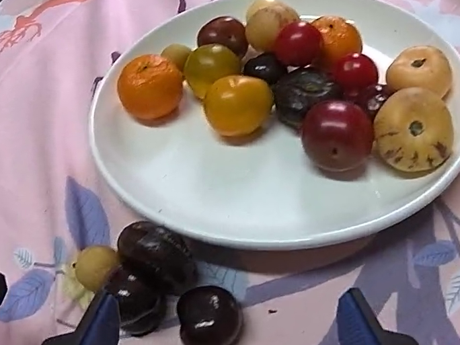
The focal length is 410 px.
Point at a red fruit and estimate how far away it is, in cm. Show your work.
Position in the image: (338, 133)
Edges: (301, 136), (374, 136)
Span in pixels = 374 - 301 = 73 px
Actual span: about 4.0 cm
Depth = focal length * actual span / span in pixels = 410 * 4.0 / 73 = 22.5 cm
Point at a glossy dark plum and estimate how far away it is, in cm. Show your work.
Position in the image: (211, 318)
Edges: (180, 325), (242, 316)
Span in pixels = sqrt((242 - 180)^2 + (325 - 316)^2) = 63 px
Actual span: about 2.8 cm
Depth = focal length * actual span / span in pixels = 410 * 2.8 / 63 = 18.2 cm
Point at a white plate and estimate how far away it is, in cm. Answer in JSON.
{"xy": [256, 194], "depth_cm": 23.6}
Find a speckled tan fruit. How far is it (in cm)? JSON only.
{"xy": [413, 124], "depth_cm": 20.4}
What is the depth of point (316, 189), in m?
0.231
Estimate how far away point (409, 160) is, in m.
0.206
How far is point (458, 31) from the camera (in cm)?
30.5
